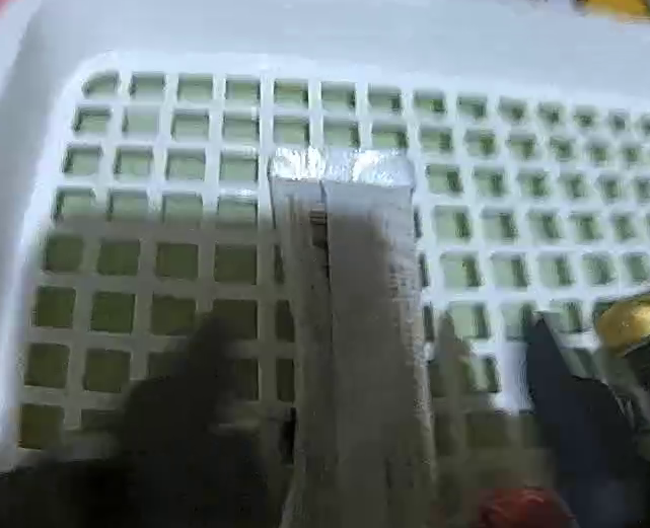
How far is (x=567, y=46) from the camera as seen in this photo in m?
0.205

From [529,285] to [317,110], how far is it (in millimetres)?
85

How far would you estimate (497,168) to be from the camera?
0.194 m

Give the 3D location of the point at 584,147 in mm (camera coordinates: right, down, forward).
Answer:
(92, -40, 205)

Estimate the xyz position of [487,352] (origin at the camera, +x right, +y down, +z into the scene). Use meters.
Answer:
(0.043, 0.024, 0.163)

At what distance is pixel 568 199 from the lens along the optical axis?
0.632 ft

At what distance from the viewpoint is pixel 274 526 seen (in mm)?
131

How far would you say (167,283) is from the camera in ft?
0.519

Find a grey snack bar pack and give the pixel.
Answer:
[356,329]

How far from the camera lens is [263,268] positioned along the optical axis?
16.4 cm

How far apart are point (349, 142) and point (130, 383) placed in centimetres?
9.7

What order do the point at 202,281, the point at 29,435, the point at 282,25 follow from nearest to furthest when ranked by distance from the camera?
the point at 29,435, the point at 202,281, the point at 282,25

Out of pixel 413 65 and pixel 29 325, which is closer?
pixel 29 325

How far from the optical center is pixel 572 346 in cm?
16.6

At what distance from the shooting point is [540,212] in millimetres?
188

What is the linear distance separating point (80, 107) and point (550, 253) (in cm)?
15.2

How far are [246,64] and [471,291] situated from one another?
0.103 meters

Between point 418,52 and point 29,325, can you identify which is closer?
point 29,325
